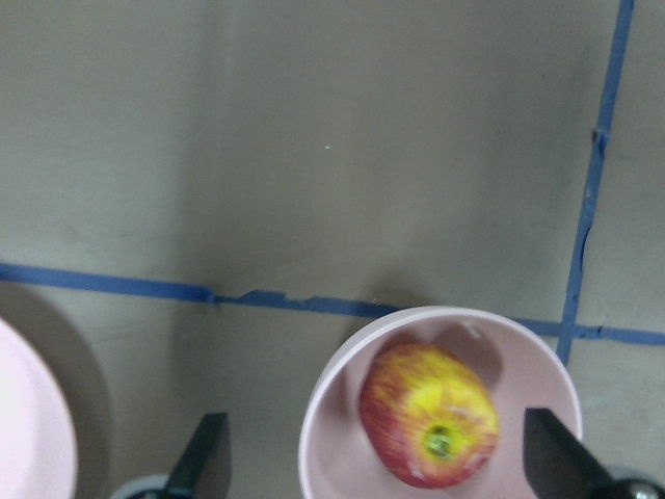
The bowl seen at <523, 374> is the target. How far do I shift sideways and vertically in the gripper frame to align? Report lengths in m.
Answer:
0.094 m to the right / 0.025 m down
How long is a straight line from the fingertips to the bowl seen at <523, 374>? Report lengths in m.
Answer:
0.147 m
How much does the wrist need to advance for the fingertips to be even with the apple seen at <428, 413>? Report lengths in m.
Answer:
0.077 m
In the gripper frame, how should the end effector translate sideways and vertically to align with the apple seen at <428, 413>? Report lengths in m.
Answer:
0.034 m to the right / 0.032 m down
